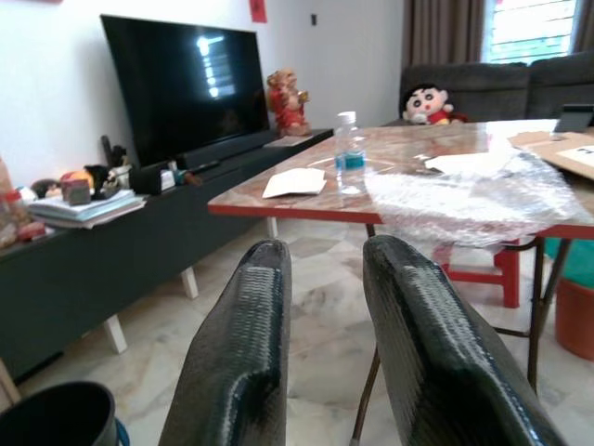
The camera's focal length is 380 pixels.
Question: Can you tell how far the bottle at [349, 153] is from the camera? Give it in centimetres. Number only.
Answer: 63.7

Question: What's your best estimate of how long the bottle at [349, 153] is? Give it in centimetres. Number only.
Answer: 13.9

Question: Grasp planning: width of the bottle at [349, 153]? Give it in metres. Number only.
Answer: 0.049

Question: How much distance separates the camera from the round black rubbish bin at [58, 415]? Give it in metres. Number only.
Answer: 0.905

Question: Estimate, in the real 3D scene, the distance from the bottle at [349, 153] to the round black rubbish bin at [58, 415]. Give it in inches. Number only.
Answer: 36.5

